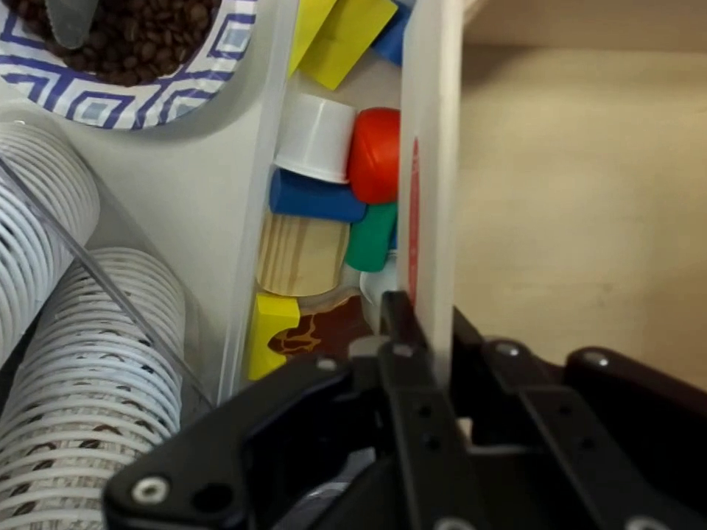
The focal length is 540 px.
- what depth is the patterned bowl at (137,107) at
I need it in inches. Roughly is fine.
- approximately 12in
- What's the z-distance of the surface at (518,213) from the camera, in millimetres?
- approximately 213mm
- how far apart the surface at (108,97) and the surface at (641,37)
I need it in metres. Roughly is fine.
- approximately 0.26m
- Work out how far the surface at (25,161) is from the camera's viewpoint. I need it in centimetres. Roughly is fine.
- approximately 27cm
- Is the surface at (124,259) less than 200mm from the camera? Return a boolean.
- false
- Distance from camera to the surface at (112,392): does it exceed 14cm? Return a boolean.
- true
